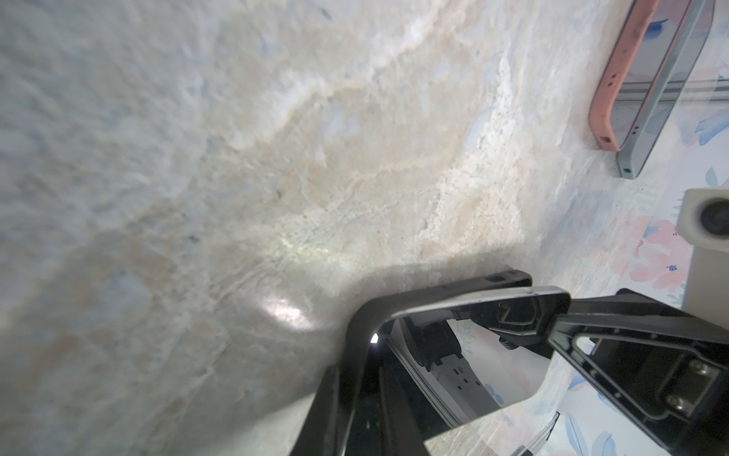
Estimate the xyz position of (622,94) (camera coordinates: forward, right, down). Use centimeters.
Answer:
(16.5, 17.1, -8.4)

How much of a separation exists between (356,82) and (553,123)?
133 millimetres

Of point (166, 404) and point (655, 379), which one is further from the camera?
point (655, 379)

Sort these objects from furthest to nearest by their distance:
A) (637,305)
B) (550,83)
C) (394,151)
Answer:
(637,305) > (550,83) > (394,151)

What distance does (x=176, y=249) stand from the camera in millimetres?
56

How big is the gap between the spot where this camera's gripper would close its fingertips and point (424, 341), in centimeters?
3.2

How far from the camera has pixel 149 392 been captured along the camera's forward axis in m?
0.062

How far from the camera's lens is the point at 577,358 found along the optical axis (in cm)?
14.9

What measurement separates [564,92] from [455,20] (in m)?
0.100

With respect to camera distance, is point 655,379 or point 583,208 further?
point 583,208

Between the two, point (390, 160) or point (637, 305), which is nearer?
point (390, 160)

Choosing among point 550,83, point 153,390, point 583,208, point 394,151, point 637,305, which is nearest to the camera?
point 153,390

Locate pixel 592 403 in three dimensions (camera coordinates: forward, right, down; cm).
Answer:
(58.4, 53.9, 36.3)

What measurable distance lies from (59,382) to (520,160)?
17.8 centimetres

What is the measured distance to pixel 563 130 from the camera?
0.499ft

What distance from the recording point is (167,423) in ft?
0.219

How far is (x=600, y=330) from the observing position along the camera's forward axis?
144 millimetres

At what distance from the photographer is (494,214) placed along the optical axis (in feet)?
0.443

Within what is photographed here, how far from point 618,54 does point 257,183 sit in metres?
0.226

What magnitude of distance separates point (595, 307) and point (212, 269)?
0.212m

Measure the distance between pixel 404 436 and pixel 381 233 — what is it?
0.054 metres

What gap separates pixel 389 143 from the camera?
8.1 cm

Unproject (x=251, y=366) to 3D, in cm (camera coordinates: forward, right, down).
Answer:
(7.6, -3.2, 3.7)

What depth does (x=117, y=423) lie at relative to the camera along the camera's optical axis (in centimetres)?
6.0

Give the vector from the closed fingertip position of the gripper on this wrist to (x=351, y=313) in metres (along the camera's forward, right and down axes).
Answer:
(0.001, -0.002, -0.023)

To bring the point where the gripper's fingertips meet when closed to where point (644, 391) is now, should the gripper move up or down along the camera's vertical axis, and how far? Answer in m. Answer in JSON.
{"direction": "down", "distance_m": 0.030}

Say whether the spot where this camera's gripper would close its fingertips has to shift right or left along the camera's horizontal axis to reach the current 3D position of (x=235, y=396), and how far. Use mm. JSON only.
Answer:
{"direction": "left", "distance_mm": 36}
